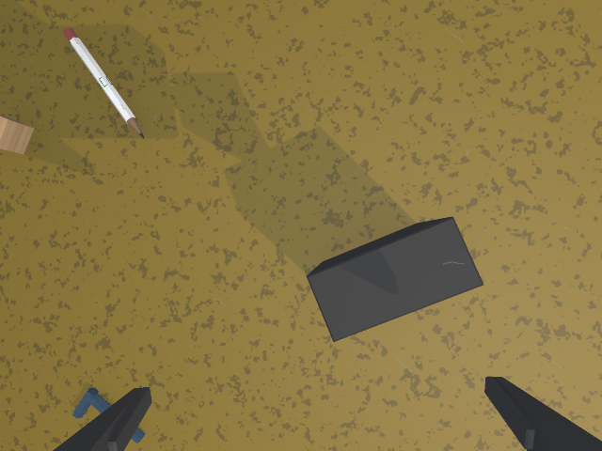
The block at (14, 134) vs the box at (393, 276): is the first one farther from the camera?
Yep
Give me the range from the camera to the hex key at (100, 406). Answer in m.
0.255
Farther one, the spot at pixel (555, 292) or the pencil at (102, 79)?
pencil at (102, 79)
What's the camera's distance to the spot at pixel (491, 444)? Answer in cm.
22.6
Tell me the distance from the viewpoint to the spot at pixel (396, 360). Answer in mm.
235
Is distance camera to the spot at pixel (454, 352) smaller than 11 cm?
Nope
